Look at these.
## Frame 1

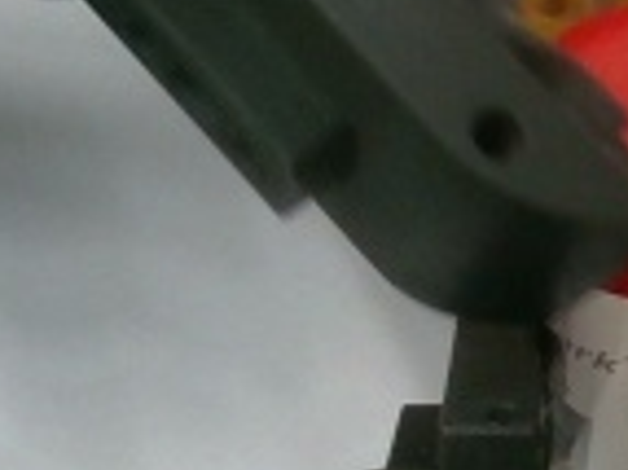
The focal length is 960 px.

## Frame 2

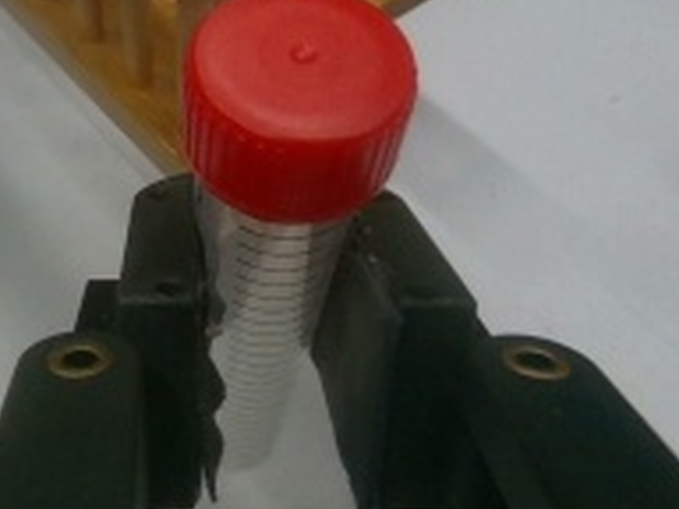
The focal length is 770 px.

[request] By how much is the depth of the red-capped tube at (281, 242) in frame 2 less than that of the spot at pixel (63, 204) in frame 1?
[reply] 221 millimetres
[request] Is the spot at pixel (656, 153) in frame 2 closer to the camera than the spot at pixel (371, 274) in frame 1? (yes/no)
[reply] no
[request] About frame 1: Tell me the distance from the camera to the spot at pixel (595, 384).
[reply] about 84 millimetres
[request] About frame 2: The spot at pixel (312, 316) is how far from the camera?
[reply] about 94 millimetres
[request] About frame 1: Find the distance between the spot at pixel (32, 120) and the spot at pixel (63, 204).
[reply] about 39 millimetres
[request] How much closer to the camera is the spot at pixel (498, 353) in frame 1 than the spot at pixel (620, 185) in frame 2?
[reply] 207 millimetres
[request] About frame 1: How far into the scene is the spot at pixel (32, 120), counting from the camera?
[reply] about 322 millimetres
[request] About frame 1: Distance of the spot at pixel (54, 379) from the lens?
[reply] about 256 millimetres
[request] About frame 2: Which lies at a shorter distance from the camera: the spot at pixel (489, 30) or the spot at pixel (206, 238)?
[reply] the spot at pixel (206, 238)
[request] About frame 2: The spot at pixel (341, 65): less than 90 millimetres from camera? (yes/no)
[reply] yes
